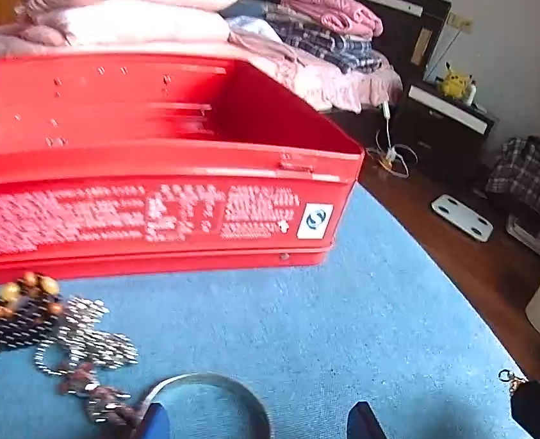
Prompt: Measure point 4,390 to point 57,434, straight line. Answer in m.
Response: Straight line: 0.029 metres.

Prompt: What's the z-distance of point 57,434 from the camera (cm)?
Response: The depth is 10.3 centimetres.

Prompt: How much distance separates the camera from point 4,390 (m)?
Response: It's about 0.110 metres away.

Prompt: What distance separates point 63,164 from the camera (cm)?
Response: About 13.7 centimetres.

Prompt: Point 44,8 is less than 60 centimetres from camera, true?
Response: no

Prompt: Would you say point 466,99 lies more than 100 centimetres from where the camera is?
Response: yes

